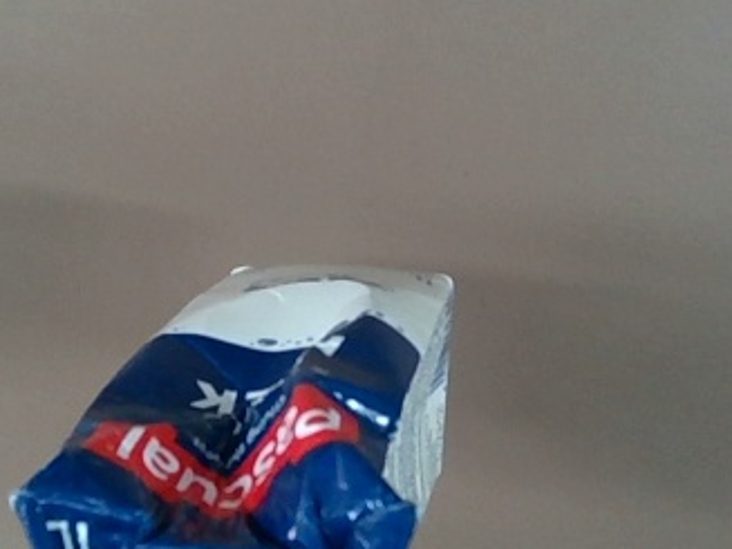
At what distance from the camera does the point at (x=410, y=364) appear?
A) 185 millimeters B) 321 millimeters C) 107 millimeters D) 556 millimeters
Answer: A) 185 millimeters
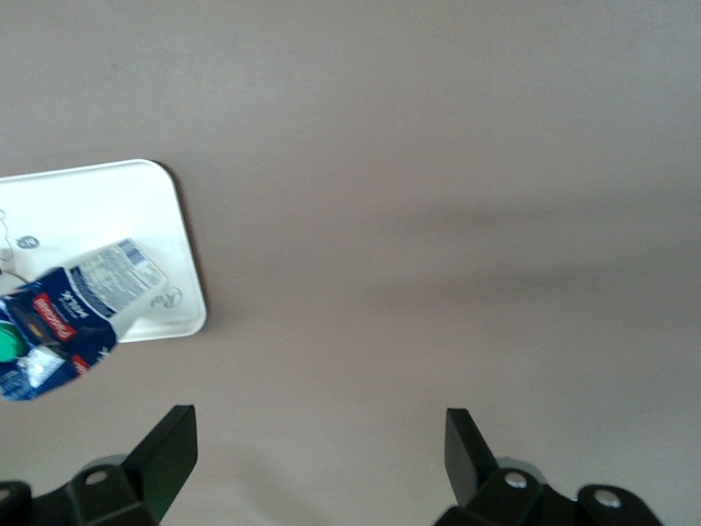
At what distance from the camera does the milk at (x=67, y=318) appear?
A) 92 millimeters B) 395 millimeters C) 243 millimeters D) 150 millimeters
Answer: B) 395 millimeters
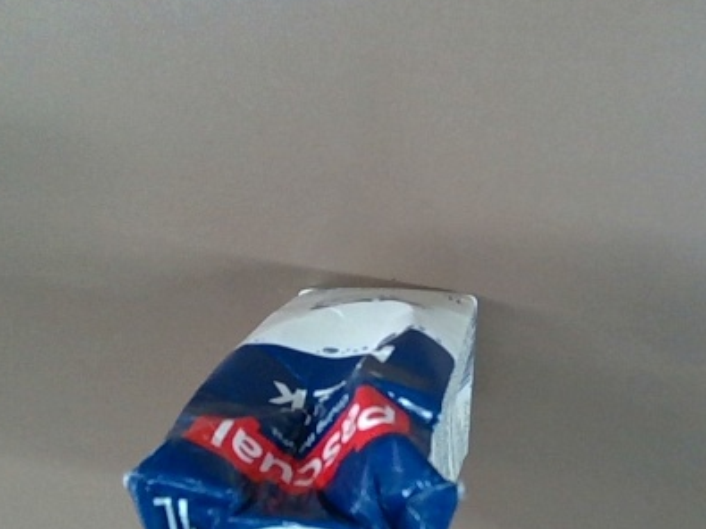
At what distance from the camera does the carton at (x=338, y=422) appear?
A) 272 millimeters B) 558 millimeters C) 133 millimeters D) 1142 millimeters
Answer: C) 133 millimeters
